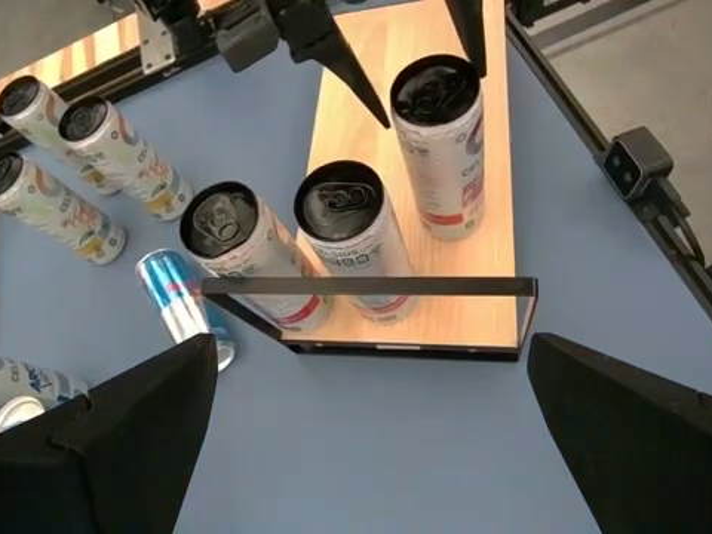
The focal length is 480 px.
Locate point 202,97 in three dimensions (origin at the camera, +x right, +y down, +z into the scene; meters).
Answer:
(-0.205, -0.226, 0.630)

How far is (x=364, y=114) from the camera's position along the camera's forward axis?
0.503 metres

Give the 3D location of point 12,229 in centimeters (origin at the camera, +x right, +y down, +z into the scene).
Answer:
(-45.2, -5.0, 60.3)

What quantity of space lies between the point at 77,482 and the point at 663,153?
47.8cm

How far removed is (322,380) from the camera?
0.444m

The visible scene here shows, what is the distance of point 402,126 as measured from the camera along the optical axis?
0.983ft

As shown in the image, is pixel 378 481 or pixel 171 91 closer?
pixel 378 481

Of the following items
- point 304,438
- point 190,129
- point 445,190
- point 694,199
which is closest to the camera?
point 445,190

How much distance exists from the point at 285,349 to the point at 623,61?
1581 millimetres

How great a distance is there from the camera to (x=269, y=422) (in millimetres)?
436

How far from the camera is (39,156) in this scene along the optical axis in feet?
2.179

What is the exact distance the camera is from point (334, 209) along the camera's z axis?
28.2 centimetres

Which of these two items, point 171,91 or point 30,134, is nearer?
point 30,134

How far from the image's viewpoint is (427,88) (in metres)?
0.298

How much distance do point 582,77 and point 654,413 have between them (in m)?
1.731

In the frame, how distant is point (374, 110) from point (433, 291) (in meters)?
0.137

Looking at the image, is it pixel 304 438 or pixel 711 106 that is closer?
pixel 304 438

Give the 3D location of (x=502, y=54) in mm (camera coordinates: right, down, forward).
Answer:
(147, -215, 493)

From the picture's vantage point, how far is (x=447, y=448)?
39.9 cm

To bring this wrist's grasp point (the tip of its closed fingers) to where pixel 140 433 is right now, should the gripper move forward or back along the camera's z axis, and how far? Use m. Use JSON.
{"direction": "back", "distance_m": 0.040}

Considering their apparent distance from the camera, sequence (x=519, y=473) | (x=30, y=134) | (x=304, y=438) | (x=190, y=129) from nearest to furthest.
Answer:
(x=519, y=473) < (x=304, y=438) < (x=30, y=134) < (x=190, y=129)

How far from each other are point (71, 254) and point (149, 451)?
586mm

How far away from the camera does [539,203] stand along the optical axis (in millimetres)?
470

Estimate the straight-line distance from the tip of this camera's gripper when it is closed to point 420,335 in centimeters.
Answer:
29.2

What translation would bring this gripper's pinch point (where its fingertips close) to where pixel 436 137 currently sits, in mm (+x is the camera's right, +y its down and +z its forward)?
(45, -99, 185)

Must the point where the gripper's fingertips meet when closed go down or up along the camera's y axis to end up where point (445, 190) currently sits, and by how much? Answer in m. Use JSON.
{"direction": "up", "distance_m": 0.074}

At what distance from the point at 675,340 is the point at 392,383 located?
0.226 m
